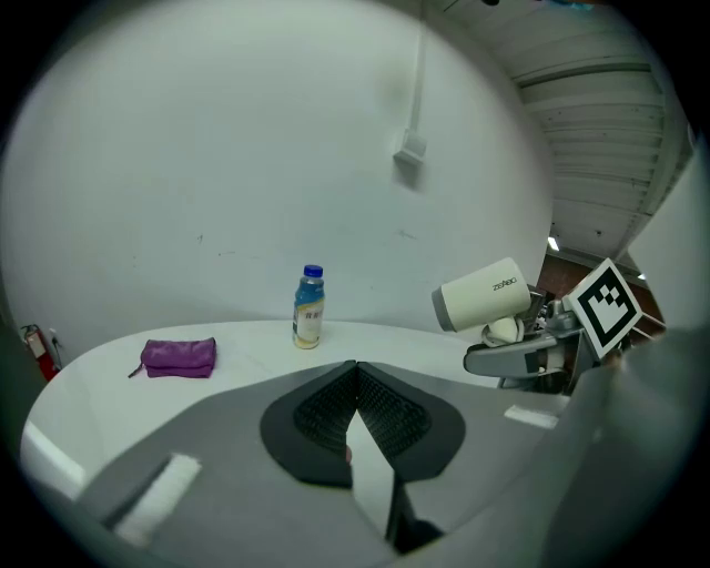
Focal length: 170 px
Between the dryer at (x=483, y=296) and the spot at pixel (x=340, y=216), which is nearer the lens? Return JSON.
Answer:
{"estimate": "dryer at (x=483, y=296)"}
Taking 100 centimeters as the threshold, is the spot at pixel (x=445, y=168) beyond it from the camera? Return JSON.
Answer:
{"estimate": false}
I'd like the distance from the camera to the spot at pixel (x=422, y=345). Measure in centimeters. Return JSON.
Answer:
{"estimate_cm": 50.4}
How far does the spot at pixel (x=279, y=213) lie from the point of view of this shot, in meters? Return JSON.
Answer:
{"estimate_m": 0.396}
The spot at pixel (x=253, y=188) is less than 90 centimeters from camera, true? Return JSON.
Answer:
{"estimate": true}
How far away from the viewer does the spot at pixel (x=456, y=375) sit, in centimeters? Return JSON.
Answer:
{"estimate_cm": 38.5}
